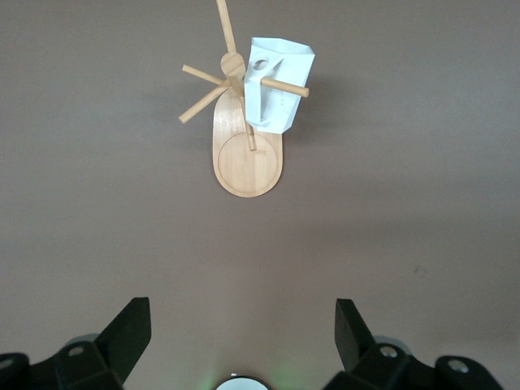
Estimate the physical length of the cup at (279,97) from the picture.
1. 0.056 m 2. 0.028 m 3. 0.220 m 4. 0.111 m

4

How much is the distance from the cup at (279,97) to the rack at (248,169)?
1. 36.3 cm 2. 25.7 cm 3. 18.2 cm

2

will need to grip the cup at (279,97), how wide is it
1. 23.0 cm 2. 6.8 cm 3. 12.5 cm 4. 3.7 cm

2

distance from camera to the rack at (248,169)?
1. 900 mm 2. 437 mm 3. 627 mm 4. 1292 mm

3

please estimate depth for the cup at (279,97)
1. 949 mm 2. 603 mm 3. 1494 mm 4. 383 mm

4

